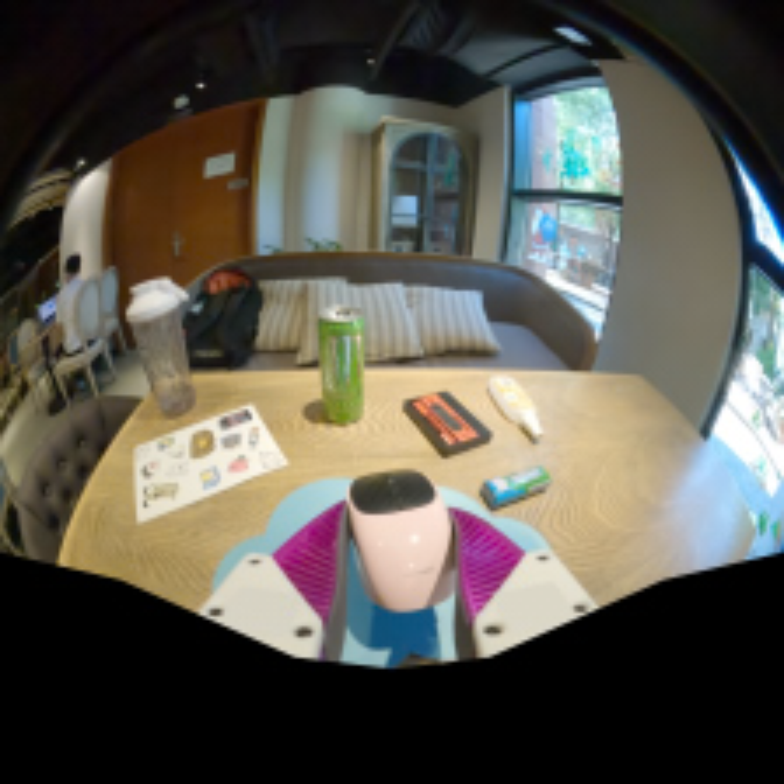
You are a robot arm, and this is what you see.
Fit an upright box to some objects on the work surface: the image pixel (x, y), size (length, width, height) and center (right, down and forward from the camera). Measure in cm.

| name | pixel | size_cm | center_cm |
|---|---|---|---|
| blue green gum pack | [502, 491] | [8.6, 3.0, 2.1] | [14.5, 11.1, 31.9] |

